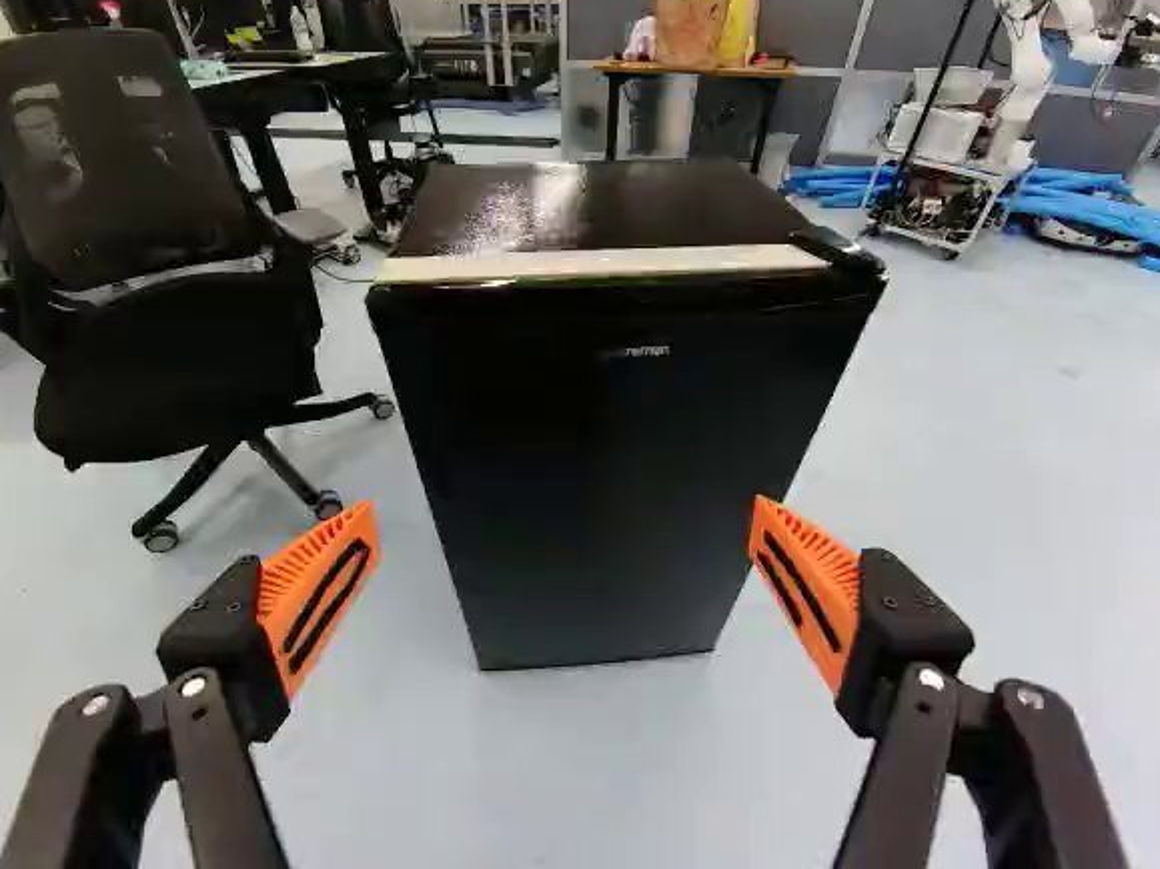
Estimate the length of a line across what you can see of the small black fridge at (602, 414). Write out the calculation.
Actual size ≈ 44.6 cm
Edges: (403, 418), (824, 411)
Size in pixels = √((824 − 403)² + (418 − 411)²) = 421 px
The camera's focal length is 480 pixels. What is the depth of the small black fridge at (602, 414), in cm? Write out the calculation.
Depth = focal length × actual size / size in pixels = 480 × 44.6 / 421 = 50.9 cm
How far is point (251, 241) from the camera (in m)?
0.957
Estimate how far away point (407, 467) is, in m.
1.290
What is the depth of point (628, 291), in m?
0.413
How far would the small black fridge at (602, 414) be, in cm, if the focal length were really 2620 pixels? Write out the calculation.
Depth = focal length × actual size / size in pixels = 2620 × 44.6 / 421 = 277.6 cm
